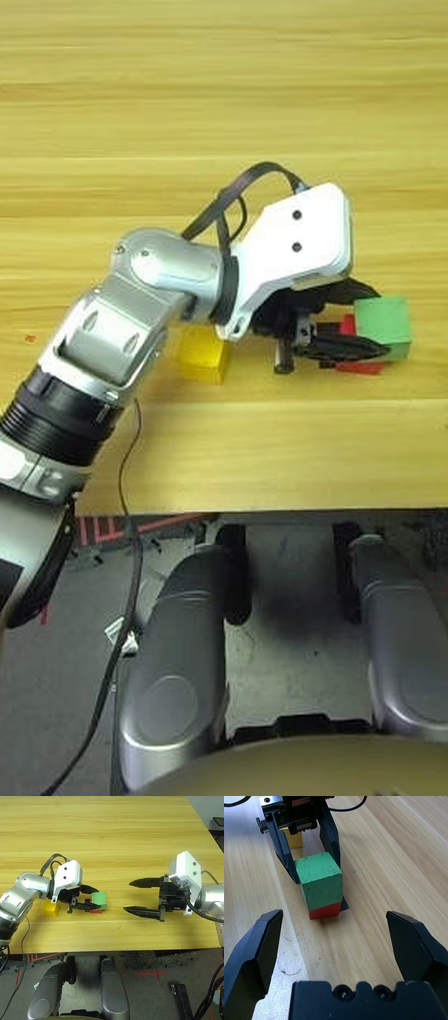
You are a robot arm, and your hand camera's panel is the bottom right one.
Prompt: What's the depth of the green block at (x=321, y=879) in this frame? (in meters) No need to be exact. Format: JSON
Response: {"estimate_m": 0.17}

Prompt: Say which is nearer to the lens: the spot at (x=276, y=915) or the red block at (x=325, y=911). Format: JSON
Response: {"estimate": "spot at (x=276, y=915)"}

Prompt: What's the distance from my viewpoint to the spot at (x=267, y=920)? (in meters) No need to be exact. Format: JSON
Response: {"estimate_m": 0.10}

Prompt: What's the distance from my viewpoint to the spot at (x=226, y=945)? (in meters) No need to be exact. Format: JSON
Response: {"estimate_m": 0.21}

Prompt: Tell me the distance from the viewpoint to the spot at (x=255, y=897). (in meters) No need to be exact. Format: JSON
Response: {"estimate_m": 0.25}

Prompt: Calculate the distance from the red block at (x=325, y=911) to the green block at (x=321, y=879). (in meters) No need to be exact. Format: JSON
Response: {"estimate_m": 0.07}

